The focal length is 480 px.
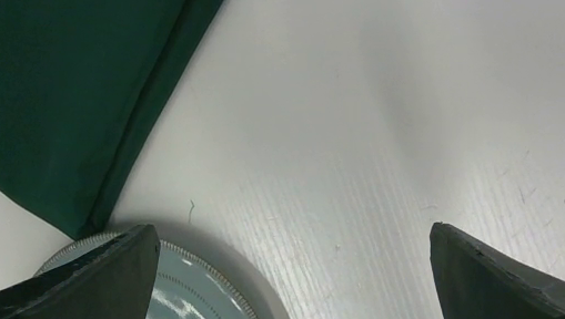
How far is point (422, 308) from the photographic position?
0.968 feet

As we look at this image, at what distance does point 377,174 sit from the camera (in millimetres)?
300

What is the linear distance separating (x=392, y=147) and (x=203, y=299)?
16.2cm

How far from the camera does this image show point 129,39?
317 mm

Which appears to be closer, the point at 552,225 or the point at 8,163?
the point at 552,225

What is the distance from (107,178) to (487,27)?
26.3 centimetres

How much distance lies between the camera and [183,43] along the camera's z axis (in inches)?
12.45

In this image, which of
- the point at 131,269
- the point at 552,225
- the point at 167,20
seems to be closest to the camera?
the point at 131,269

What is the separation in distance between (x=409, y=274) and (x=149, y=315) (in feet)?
0.612

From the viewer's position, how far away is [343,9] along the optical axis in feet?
0.995

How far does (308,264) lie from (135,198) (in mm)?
134

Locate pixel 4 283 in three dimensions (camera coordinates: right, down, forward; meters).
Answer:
(-0.223, 0.100, 0.386)

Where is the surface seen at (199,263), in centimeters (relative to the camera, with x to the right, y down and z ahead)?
(-5.5, 6.9, 31.8)

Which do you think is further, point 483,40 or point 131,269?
point 483,40

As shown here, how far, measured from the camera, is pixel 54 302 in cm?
8.7

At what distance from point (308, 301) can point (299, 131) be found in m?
0.114

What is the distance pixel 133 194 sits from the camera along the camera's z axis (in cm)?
34.9

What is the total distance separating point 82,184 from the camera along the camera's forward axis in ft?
1.063

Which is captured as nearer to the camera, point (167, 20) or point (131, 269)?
point (131, 269)

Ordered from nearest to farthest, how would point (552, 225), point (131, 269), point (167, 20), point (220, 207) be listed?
point (131, 269) < point (552, 225) < point (167, 20) < point (220, 207)

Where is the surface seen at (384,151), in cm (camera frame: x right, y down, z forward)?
(6.4, -0.5, 29.9)

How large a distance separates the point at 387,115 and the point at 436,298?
0.118 m

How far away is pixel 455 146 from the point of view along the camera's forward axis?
0.941 feet
